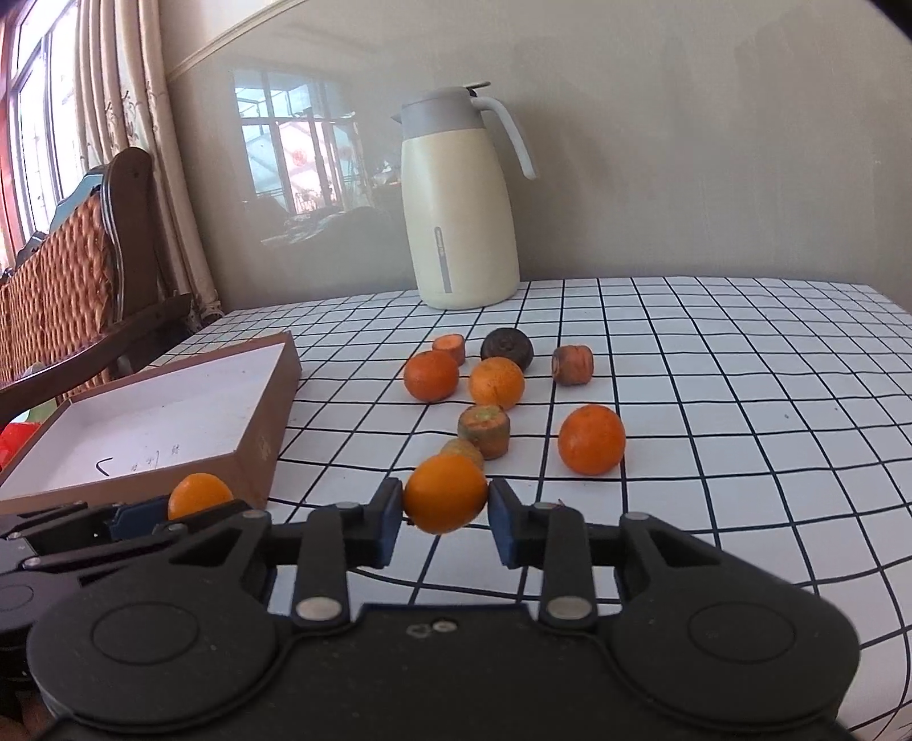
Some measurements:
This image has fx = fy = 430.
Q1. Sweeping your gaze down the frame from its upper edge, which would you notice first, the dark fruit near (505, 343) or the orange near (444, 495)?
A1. the dark fruit

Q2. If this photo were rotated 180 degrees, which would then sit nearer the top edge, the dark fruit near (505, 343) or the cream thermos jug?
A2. the dark fruit

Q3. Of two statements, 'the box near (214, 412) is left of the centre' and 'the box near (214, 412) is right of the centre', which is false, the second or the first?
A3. the second

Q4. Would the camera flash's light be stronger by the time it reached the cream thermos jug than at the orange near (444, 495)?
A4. no

